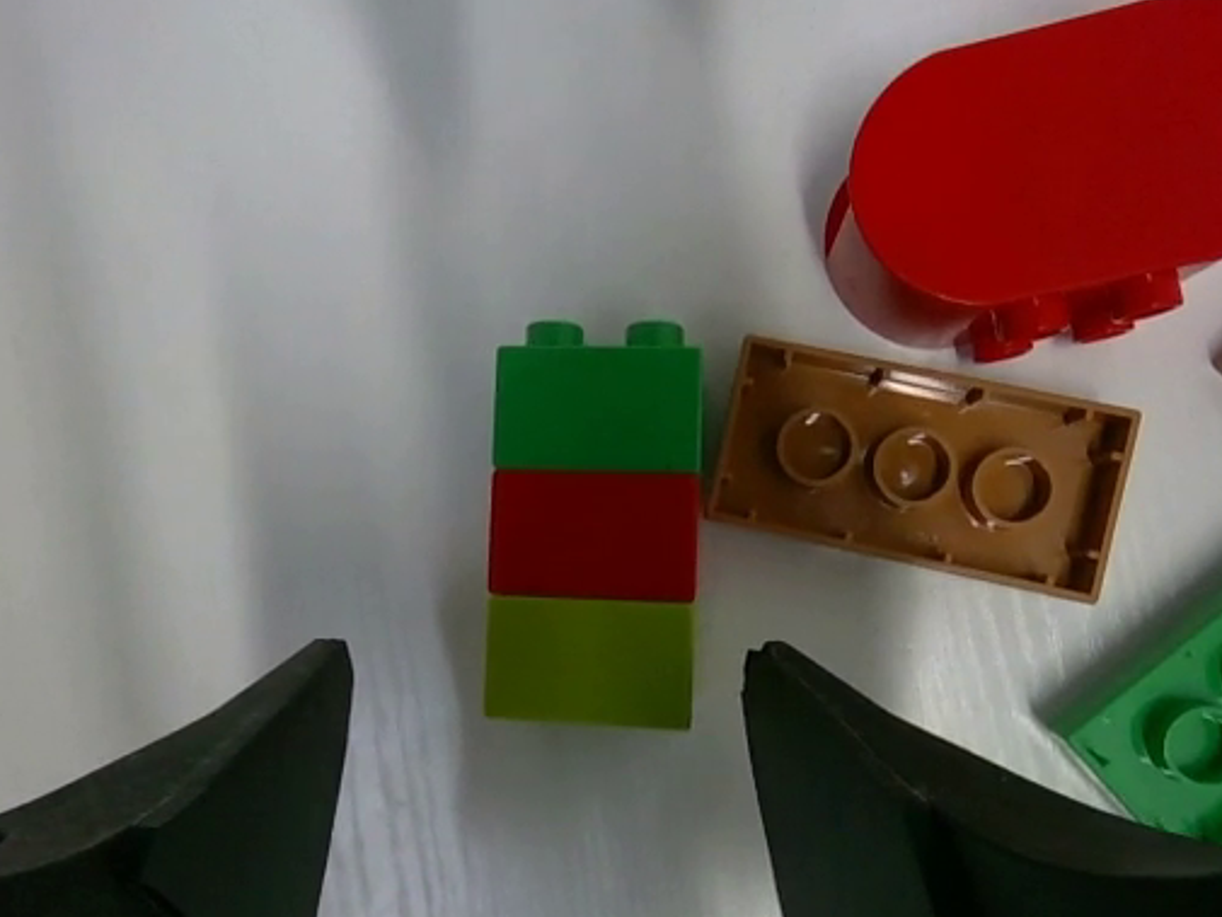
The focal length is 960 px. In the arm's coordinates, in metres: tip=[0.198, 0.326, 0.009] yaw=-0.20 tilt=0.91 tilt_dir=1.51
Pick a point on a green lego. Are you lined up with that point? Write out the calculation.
Green lego: at (579, 407)
Going straight down, the gripper lands at: (544, 672)
Gap right in the image ≈ 0.006 m
Gap up in the image ≈ 0.041 m
Image right, in the arm's axes = (cos(yaw), sin(yaw)) = (cos(-0.20), sin(-0.20)) = (0.980, -0.199)
Image up, in the arm's axes = (-sin(yaw), cos(yaw)) = (0.199, 0.980)
Move = gap right × image right + gap up × image up = 0.006 × (0.980, -0.199) + 0.041 × (0.199, 0.980) = (0.014, 0.039) m
Target = tip + move = (0.198, 0.326) + (0.014, 0.039) = (0.212, 0.365) m
Length of the move = √(0.014² + 0.039²) = 0.041 m
Lined up (within 0.02 m)? 0.041 ≥ 0.02, so no
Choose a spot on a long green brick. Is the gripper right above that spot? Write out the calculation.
Long green brick: at (1199, 734)
Going straight down, the gripper lands at: (544, 672)
Gap right in the image ≈ 0.103 m
Gap up in the image ≈ -0.011 m
Image right, in the arm's axes = (cos(yaw), sin(yaw)) = (cos(-0.20), sin(-0.20)) = (0.980, -0.199)
Image up, in the arm's axes = (-sin(yaw), cos(yaw)) = (0.199, 0.980)
Move = gap right × image right + gap up × image up = 0.103 × (0.980, -0.199) + (-0.011) × (0.199, 0.980) = (0.099, -0.031) m
Target = tip + move = (0.198, 0.326) + (0.099, -0.031) = (0.297, 0.295) m
Length of the move = √(0.099² + (-0.031)²) = 0.104 m
Lined up (within 0.02 m)? 0.104 ≥ 0.02, so no
